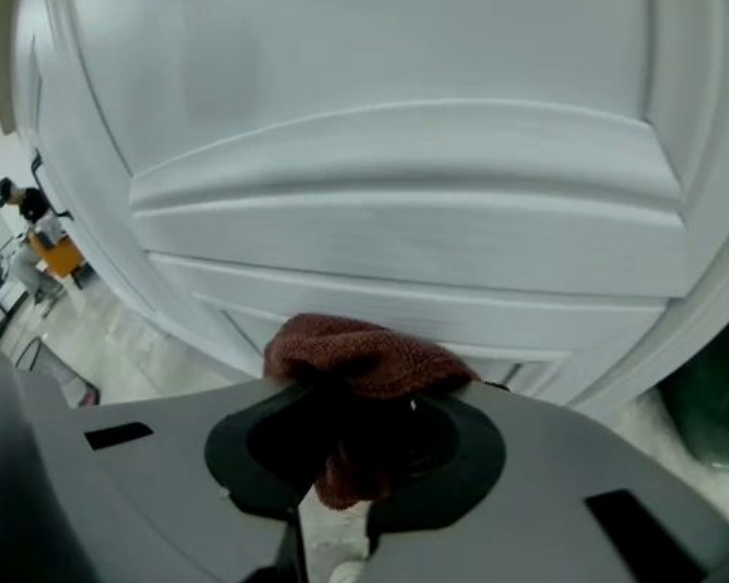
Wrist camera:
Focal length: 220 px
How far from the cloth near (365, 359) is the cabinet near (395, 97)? About 92 mm apart.
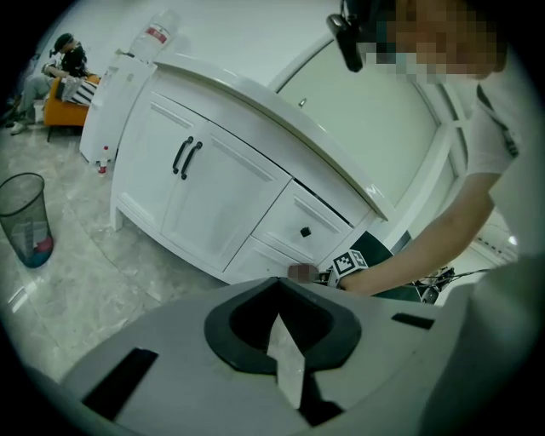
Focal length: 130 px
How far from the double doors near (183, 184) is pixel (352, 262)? About 543 mm apart.
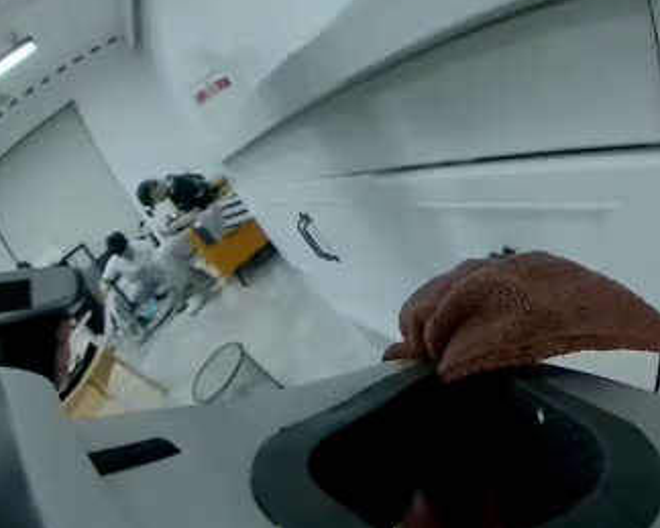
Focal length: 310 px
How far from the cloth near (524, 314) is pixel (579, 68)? About 141 mm apart.
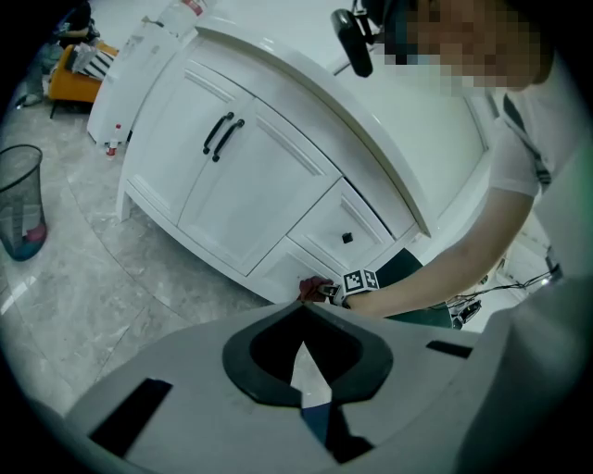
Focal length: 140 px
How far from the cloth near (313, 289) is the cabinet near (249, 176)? About 398 mm apart.
